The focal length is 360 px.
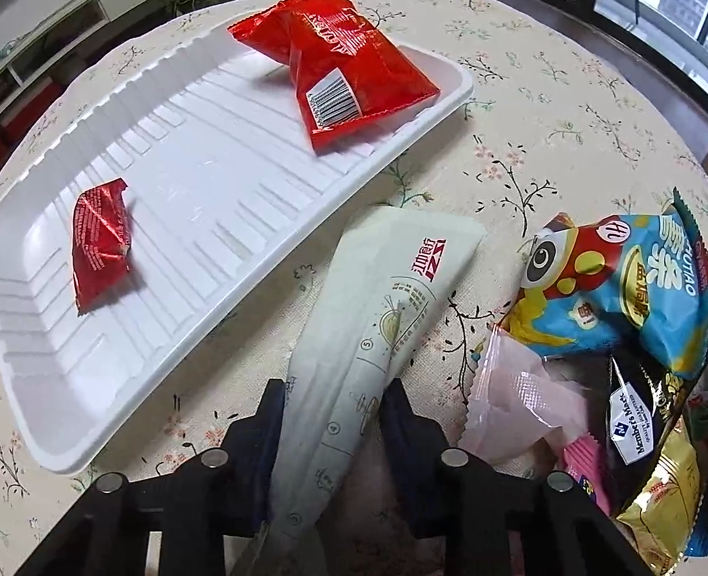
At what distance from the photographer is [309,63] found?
0.156 metres

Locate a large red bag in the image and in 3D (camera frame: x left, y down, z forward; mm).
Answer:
(345,58), at (3, -115, 152)

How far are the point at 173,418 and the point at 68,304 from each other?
0.088 metres

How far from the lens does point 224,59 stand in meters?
0.204

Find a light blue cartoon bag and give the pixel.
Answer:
(627,288)

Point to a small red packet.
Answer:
(102, 242)

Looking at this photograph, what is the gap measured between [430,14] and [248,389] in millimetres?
302

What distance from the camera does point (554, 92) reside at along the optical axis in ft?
0.599

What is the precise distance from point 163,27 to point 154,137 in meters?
0.203

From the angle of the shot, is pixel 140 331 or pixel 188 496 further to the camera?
pixel 140 331

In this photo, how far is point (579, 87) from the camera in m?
0.188

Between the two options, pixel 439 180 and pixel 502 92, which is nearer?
pixel 439 180

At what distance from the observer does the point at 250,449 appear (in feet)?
0.264

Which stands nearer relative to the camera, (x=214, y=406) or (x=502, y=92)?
(x=214, y=406)

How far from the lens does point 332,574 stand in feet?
0.320

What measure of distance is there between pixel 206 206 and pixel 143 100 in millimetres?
114

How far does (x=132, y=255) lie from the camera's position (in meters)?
0.148

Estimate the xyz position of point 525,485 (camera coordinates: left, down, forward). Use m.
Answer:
(-0.040, 0.045, 0.066)

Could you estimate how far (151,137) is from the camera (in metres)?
0.181

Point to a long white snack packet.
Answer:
[373,323]

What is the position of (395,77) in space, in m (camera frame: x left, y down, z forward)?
(-0.022, -0.105, 0.156)

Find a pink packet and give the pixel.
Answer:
(529, 398)

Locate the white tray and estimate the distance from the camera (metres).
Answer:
(206, 184), 0.161 metres
